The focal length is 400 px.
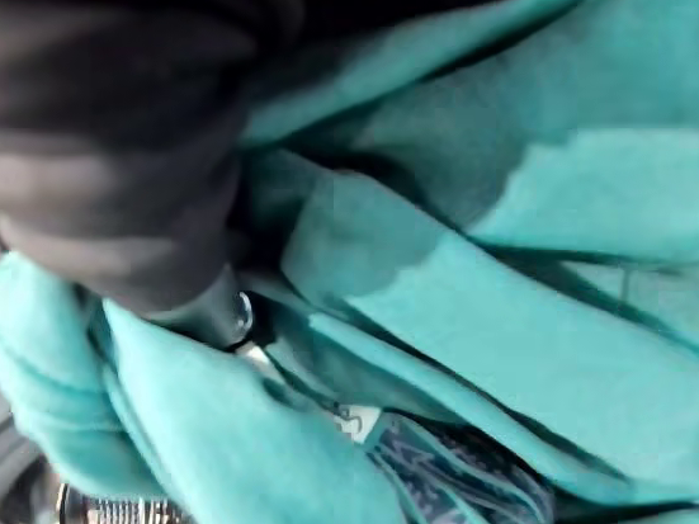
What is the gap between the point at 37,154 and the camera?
0.194 ft

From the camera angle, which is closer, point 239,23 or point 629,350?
point 239,23

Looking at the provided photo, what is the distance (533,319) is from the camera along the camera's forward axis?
0.086 meters

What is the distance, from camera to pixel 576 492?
9.8cm

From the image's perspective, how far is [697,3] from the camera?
10.1cm

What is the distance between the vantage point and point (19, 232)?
70 mm

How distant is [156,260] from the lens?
0.253 ft

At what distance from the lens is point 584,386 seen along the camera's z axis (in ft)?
0.303

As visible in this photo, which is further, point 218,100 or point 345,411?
point 345,411

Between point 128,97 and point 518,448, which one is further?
point 518,448

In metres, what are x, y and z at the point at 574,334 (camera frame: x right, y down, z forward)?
(0.048, 0.016, 0.088)

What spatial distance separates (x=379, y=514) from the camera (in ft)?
0.254

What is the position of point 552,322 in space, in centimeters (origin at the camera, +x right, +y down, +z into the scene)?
(4.3, 1.3, 8.7)

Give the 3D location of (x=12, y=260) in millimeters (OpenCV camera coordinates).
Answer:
(-71, 0, 79)

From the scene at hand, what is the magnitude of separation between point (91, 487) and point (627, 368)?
128 mm

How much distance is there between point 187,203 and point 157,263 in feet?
0.045

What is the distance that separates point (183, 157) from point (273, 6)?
0.092 ft

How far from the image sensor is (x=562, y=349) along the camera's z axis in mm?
89

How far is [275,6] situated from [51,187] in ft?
0.149

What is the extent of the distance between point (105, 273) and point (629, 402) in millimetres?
117
